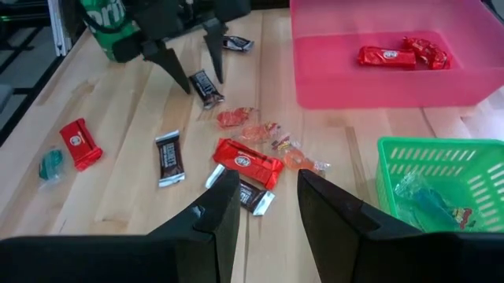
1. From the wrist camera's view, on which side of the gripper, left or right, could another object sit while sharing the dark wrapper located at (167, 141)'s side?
left
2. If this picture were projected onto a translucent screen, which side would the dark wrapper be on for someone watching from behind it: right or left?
right
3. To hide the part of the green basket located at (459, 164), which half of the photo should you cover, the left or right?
right
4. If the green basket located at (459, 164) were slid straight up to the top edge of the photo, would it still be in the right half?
yes
